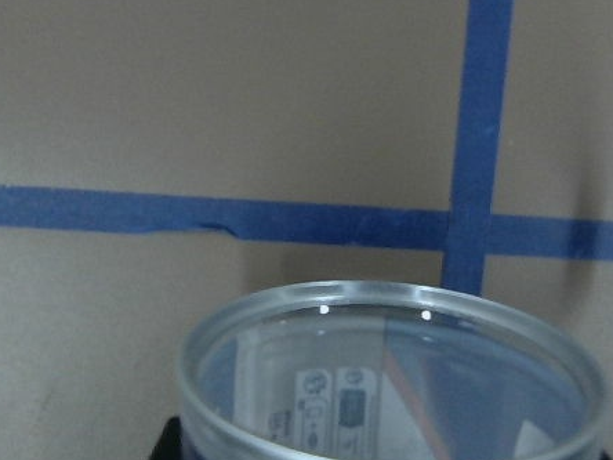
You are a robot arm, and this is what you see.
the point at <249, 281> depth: 16 centimetres
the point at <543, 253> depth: 15 centimetres
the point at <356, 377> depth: 14 centimetres
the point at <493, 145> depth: 15 centimetres
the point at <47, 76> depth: 15 centimetres
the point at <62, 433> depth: 17 centimetres
